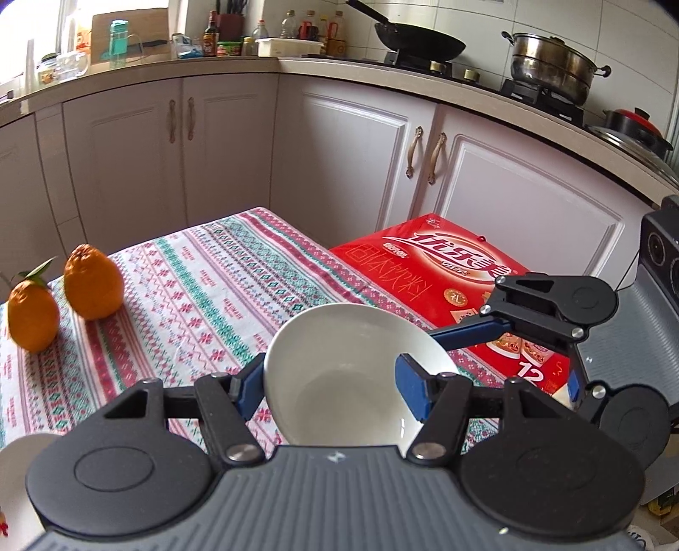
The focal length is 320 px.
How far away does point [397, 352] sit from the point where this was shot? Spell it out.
nineteen centimetres
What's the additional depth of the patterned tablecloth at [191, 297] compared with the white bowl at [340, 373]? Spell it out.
nineteen centimetres
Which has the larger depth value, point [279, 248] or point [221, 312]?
point [279, 248]
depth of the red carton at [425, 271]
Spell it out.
fifty centimetres
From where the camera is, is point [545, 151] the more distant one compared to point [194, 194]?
nope
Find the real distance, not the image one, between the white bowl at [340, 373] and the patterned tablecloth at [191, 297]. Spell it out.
twenty-seven centimetres
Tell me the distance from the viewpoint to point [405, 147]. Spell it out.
seventy-six centimetres
